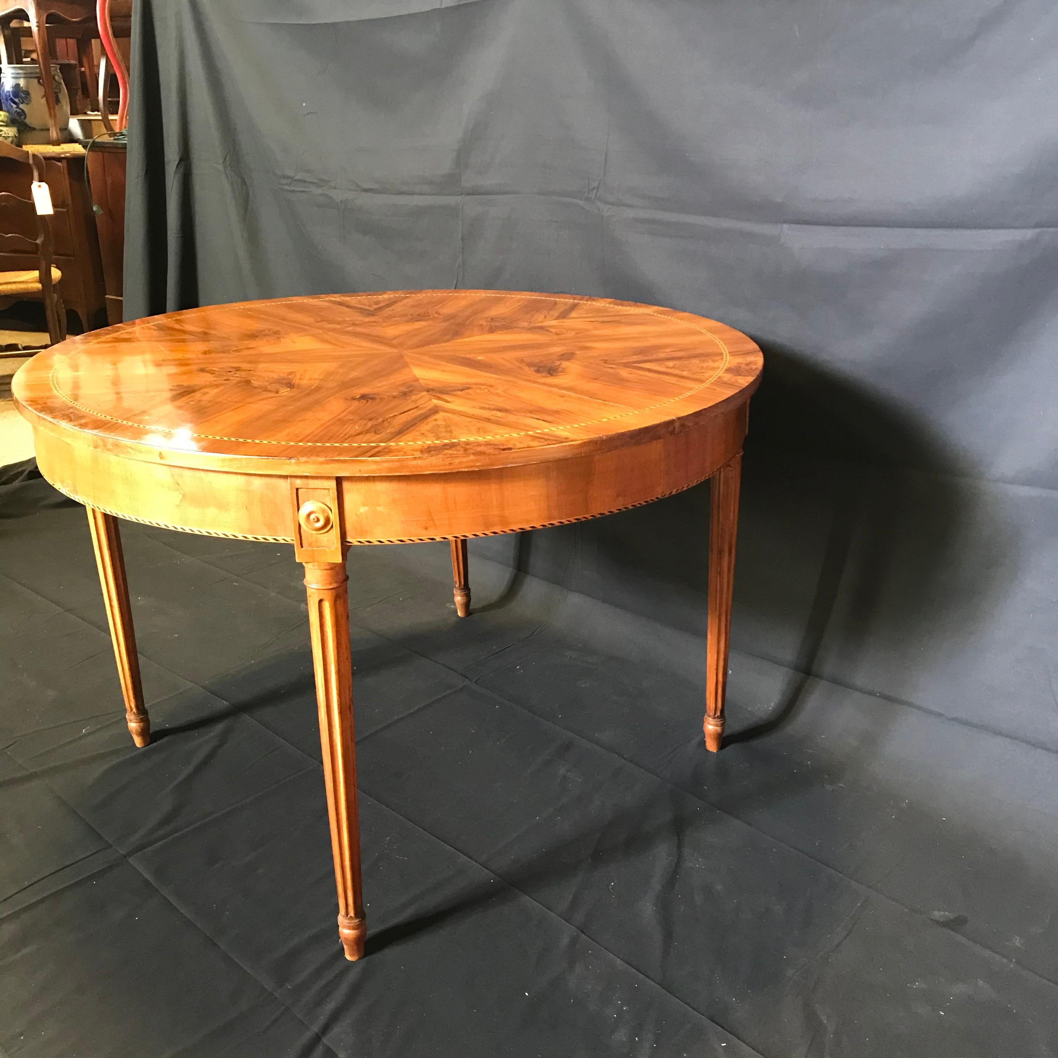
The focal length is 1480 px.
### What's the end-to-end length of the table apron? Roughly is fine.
It measures roughly 3 feet.

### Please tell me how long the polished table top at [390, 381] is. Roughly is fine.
Around 4 feet long.

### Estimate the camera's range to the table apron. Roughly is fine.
7 feet from the camera.

